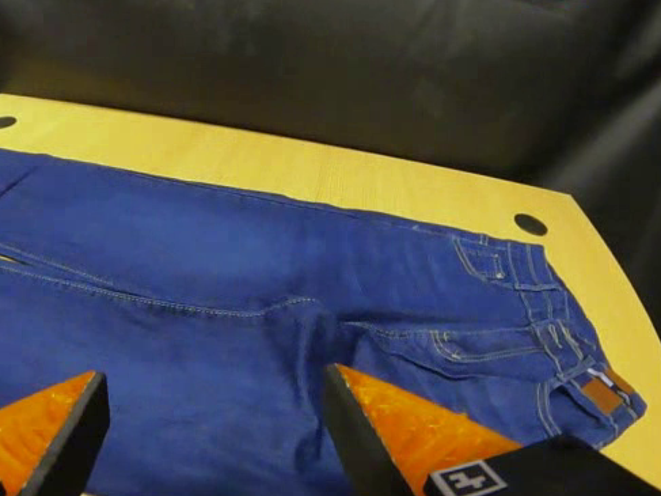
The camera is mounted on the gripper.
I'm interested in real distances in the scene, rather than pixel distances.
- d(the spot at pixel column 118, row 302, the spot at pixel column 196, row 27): 495 millimeters
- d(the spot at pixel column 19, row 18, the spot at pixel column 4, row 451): 797 millimeters
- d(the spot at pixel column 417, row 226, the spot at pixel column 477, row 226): 128 millimeters
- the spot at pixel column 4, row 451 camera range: 78 millimeters
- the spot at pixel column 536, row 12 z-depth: 513 millimeters
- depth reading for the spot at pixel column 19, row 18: 504 millimeters
